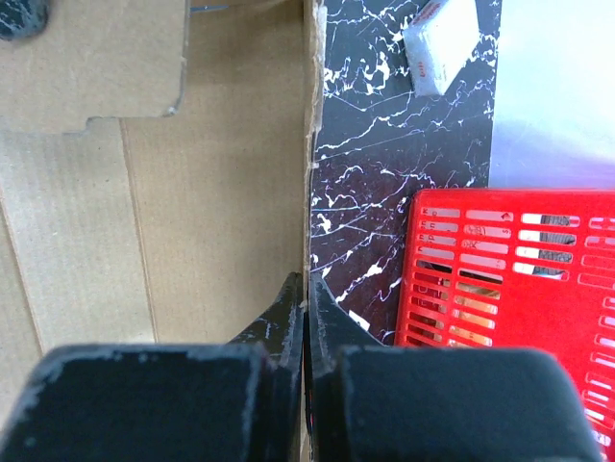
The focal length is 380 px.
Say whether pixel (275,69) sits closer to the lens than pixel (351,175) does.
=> yes
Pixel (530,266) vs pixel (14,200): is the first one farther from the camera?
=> yes
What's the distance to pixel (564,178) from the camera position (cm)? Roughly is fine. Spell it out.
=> fifty-four centimetres
